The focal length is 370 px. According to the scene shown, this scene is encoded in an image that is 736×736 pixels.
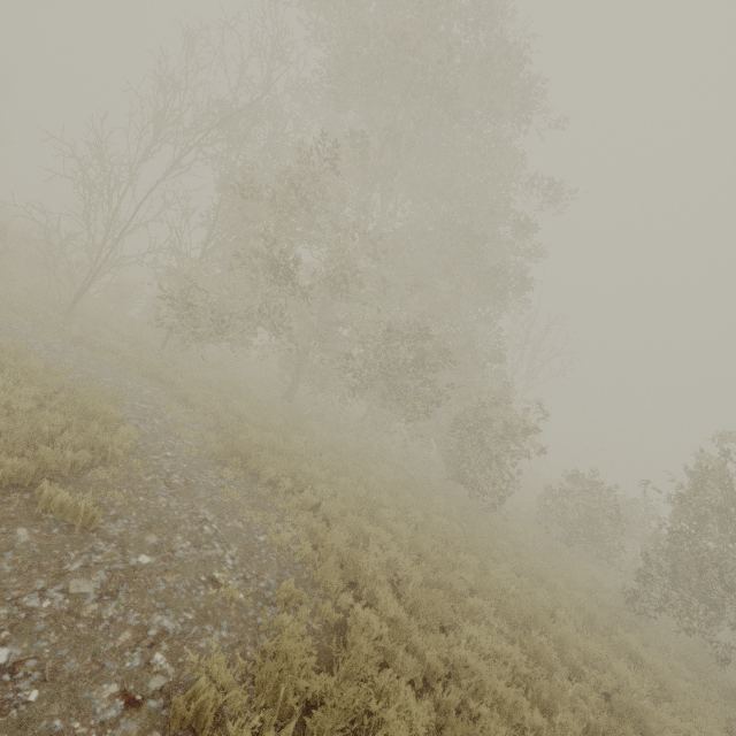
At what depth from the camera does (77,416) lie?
295 inches

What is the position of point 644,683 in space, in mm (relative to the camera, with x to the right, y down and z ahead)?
(5936, 6775, 7898)

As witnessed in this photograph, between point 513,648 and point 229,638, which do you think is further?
point 513,648

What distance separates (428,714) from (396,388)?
9699 mm

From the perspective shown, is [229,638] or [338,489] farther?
[338,489]

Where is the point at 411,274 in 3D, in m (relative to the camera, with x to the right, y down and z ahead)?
(1.98, -4.29, 16.86)

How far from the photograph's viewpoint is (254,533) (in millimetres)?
6949

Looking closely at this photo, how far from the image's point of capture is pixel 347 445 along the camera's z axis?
14.3 metres

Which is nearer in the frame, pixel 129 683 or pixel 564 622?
pixel 129 683

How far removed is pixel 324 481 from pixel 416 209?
11392 mm

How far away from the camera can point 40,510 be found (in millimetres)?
5090

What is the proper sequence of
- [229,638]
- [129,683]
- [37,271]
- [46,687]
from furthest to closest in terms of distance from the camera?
[37,271], [229,638], [129,683], [46,687]

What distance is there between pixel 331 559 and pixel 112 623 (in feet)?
10.8

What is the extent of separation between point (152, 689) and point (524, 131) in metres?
17.5

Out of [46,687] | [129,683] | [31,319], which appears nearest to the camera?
[46,687]

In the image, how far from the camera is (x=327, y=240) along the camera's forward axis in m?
12.8

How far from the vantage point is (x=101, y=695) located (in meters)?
3.44

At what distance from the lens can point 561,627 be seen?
835 cm

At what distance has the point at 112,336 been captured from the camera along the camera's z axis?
43.2 feet

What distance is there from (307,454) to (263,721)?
7468 mm

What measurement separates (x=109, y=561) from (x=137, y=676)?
1.64m

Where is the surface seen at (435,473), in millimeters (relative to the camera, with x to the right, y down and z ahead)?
(3011, 4709, 16469)

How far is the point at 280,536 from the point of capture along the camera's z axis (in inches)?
276
